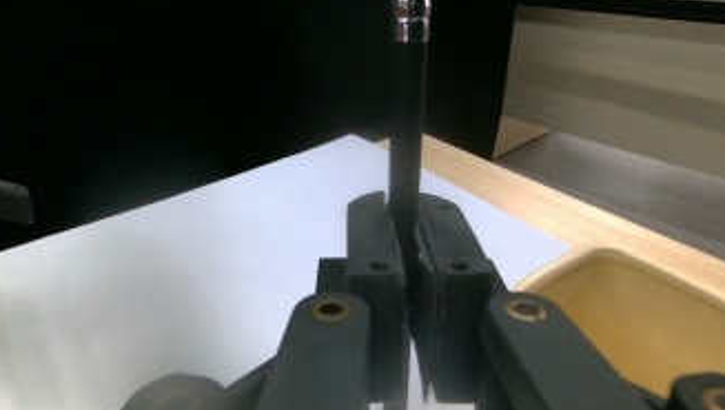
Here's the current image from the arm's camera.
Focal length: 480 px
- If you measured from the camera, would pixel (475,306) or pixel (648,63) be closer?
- pixel (475,306)
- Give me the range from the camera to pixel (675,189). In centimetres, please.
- about 160.1 cm
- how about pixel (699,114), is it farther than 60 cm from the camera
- yes
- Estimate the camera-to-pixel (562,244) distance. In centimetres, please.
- about 39.6 cm
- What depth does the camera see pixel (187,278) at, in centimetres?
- about 39.9 cm
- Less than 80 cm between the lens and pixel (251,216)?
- yes
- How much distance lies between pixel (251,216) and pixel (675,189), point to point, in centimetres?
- about 160.8 cm
